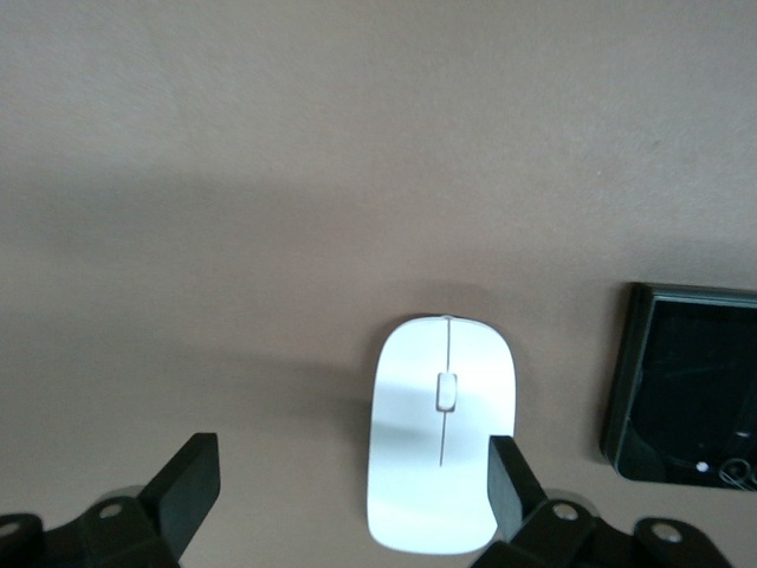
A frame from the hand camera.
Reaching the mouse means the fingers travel 3 cm to the right, 3 cm up and 2 cm forward.
